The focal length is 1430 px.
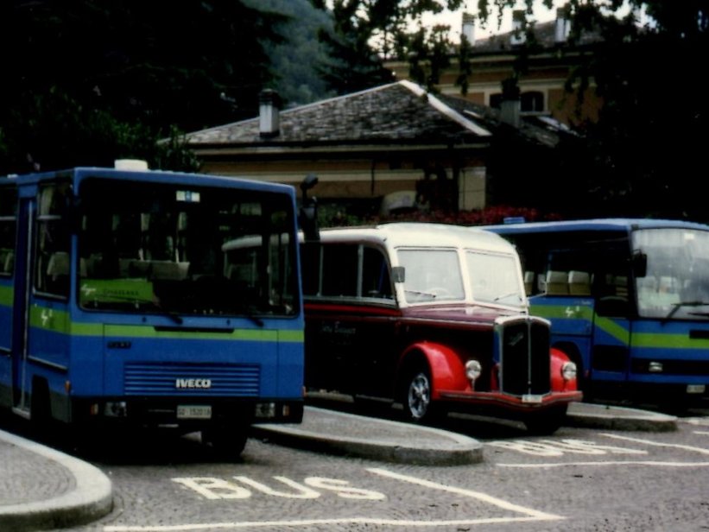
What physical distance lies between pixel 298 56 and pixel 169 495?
7006 centimetres

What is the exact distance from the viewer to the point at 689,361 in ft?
64.5

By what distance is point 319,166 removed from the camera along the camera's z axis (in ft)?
133

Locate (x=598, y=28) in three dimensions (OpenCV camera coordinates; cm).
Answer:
(490, -479, 2862)

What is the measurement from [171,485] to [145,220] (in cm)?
258

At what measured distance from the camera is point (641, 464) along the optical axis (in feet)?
45.2

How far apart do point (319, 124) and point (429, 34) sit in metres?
16.5

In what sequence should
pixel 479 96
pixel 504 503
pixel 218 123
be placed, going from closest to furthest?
pixel 504 503, pixel 218 123, pixel 479 96

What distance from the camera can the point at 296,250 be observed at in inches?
517

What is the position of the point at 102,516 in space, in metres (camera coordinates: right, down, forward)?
(-1.68, 1.67, 9.60)

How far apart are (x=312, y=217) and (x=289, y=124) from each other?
29.6 m

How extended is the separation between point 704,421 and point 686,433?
1.71m

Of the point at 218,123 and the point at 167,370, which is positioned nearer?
the point at 167,370

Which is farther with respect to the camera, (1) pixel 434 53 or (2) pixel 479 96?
(2) pixel 479 96

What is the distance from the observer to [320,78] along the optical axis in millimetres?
57889

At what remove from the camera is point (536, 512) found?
10344 mm

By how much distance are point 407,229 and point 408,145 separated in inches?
801

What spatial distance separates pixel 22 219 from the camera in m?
14.3

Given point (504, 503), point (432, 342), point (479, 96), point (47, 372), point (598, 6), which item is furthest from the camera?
point (479, 96)

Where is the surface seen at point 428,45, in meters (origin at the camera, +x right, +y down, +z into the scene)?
(1.31, -3.91, 25.28)

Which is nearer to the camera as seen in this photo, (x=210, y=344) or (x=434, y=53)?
(x=210, y=344)

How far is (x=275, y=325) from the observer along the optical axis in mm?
13073

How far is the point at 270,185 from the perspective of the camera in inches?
517
